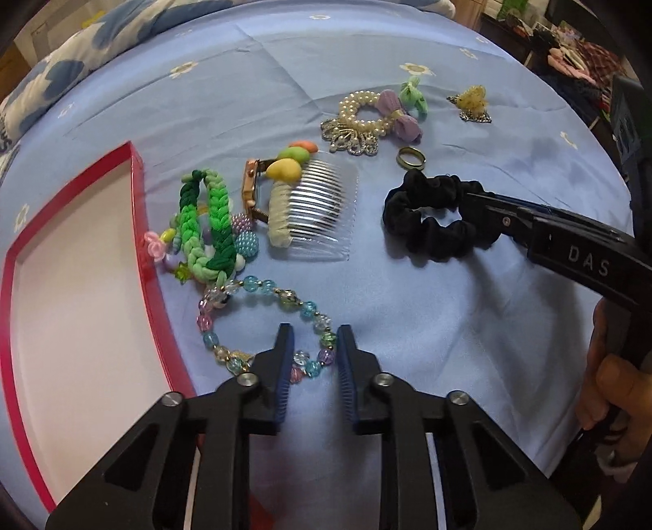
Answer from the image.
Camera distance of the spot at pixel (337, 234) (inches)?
5.7 in
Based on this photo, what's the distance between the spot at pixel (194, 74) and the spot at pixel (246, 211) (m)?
0.269 m
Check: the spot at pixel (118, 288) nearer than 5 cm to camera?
no
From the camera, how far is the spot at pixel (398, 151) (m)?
0.173 m
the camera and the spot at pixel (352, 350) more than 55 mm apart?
yes
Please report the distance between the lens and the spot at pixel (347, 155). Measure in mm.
173 mm
